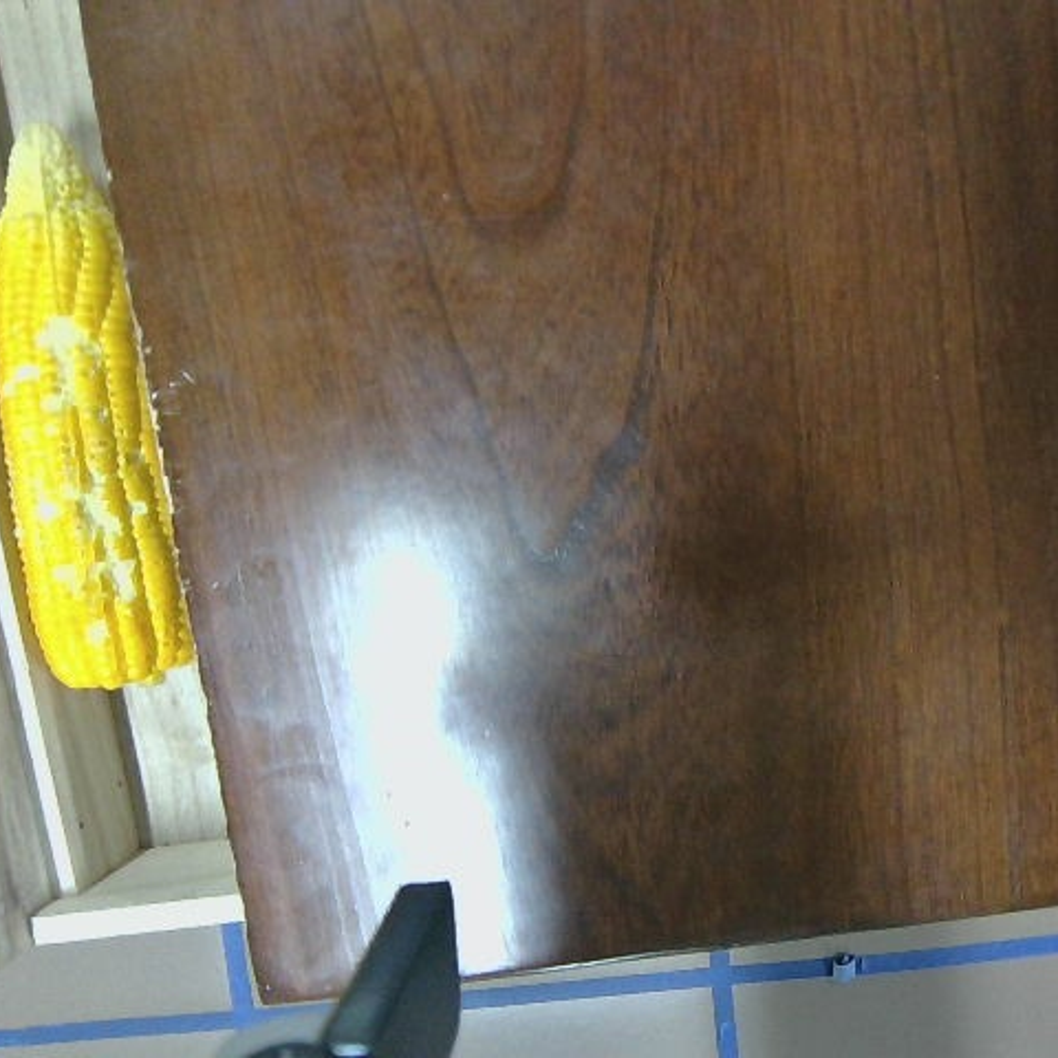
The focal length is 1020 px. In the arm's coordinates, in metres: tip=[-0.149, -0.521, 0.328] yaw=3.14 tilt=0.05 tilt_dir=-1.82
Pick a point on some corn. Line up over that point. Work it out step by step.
Corn: at (73, 402)
Spot straight below the gripper: (723, 713)
Offset right in the picture ≈ -0.198 m
Offset up in the picture ≈ 0.093 m
Picture right, in the arm's axes = (cos(yaw), sin(yaw)) = (cos(3.14), sin(3.14)) = (-1.000, 0.002)
Picture up, in the arm's axes = (-sin(yaw), cos(yaw)) = (-0.002, -1.000)
Move = offset right × picture right + offset up × picture up = -0.198 × (-1.000, 0.002) + 0.093 × (-0.002, -1.000) = (0.198, -0.093) m
Goal = tip + move = (-0.149, -0.521) + (0.198, -0.093) = (0.049, -0.614) m
Distance to move = √(0.198² + (-0.093)²) = 0.219 m
Already lined up (within 0.02 m)? 0.219 ≥ 0.02, so no
